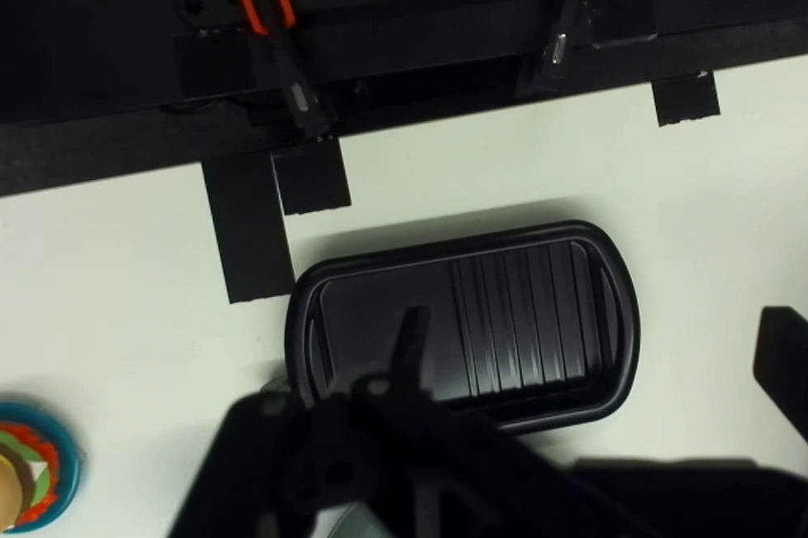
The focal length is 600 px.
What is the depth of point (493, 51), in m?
0.45
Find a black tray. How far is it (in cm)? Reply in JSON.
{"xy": [527, 289], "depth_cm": 47.0}
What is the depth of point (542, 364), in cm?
47.5
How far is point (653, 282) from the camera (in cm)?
48.2
